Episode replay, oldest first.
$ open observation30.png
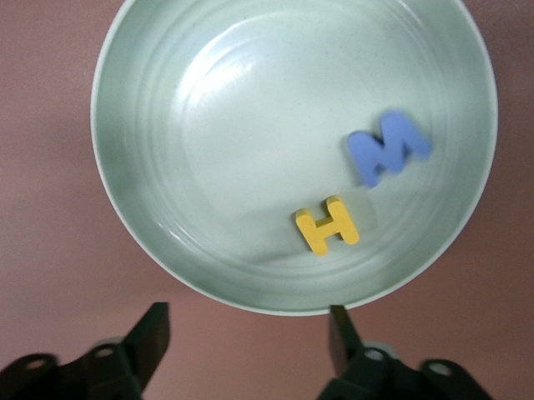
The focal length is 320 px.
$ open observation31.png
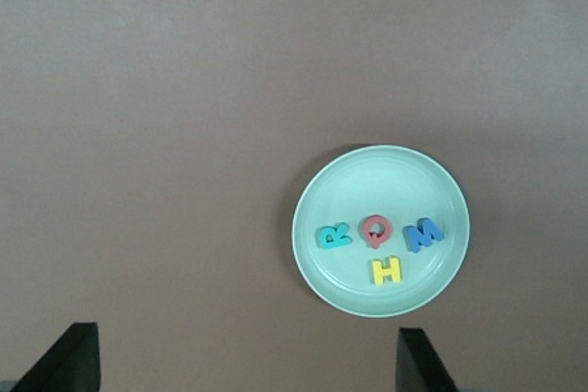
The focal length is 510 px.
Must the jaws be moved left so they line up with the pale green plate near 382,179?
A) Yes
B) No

B

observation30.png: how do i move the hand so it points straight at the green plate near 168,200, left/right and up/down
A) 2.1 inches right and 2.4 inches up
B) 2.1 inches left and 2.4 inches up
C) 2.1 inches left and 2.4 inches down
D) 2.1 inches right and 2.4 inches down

B

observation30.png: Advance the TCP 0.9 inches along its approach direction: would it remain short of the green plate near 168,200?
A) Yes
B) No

A

